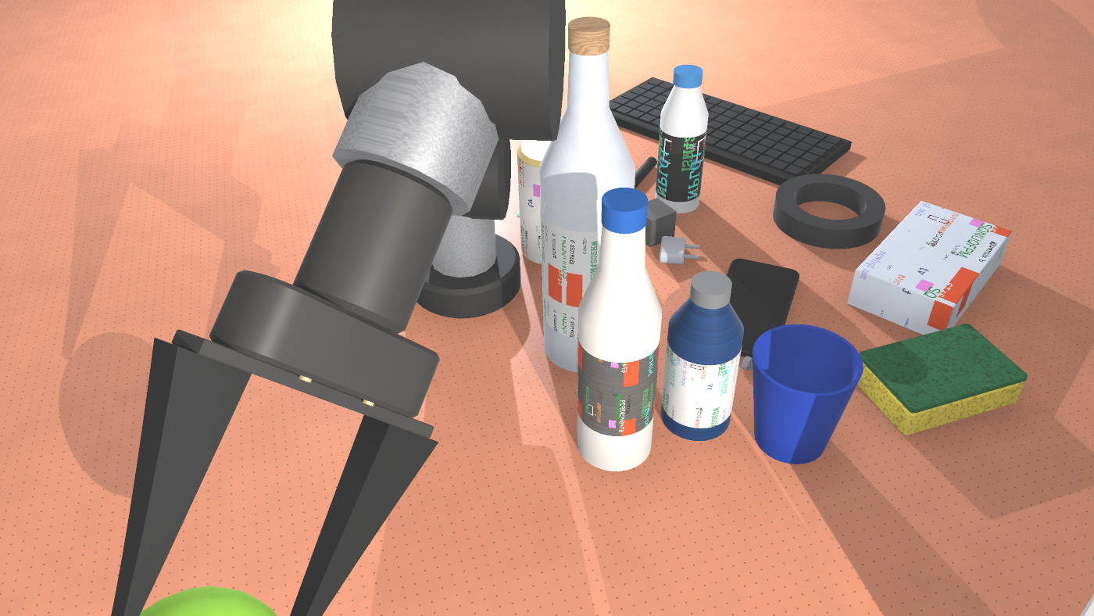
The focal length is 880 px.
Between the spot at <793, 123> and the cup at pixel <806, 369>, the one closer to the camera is the cup at pixel <806, 369>.
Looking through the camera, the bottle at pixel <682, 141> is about 93 centimetres away.
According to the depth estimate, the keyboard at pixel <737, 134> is 109 centimetres from the camera.
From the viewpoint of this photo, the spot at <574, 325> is 75 centimetres away.
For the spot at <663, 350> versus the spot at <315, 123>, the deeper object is the spot at <315, 123>.
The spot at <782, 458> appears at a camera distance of 70 centimetres.
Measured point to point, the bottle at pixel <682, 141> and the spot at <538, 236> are 19 centimetres apart.
